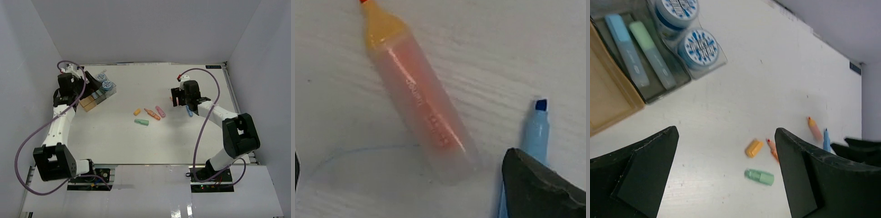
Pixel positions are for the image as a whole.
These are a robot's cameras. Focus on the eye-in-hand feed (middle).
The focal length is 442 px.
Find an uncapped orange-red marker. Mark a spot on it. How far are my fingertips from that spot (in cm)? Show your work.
Where the fingertips would meet: at (399, 158), depth ≈ 14.9 cm
Uncapped orange-red marker: at (418, 97), depth ≈ 21.0 cm
Forward = object depth − fingertip depth = 21.0 − 14.9 = 6.1 cm
Right of the fingertips ≈ 0.6 cm
Down from the fingertips ≈ -2.2 cm
Distance = √(forward² + right² + down²) = √(6.1² + 0.6² + (-2.2)²) = 6.5 cm
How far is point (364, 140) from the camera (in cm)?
22.2
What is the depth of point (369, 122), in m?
0.222
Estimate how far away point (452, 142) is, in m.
0.214
